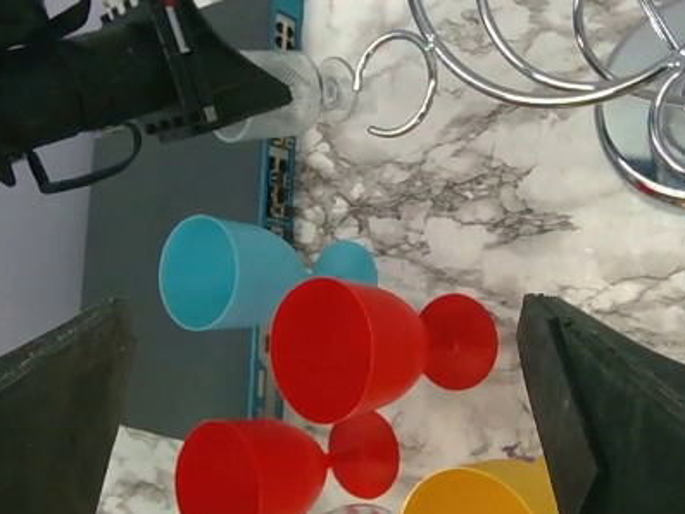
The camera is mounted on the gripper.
Of the point at column 452, row 501 and the point at column 615, row 463, which one is farther from the camera?
the point at column 452, row 501
Does the point at column 675, row 497 appear closer to the camera than the point at column 590, row 154 in this picture? Answer yes or no.
Yes
Which one is closer up, the point at column 271, row 492 or the point at column 164, row 369?
That would be the point at column 271, row 492.
